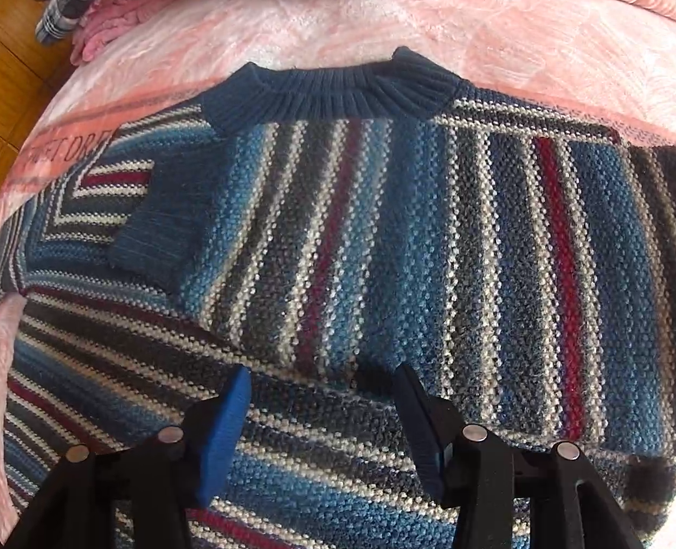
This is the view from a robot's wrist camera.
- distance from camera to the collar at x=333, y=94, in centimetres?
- Approximately 19.7 centimetres.
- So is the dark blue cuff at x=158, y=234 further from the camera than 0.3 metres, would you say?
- no
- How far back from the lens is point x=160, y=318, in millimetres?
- Point x=160, y=318 sits about 170 millimetres away.
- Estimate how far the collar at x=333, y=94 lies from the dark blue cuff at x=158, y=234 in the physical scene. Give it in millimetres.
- It's about 144 millimetres.
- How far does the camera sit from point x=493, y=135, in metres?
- Estimated at 0.153 metres.
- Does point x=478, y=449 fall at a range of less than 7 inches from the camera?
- yes
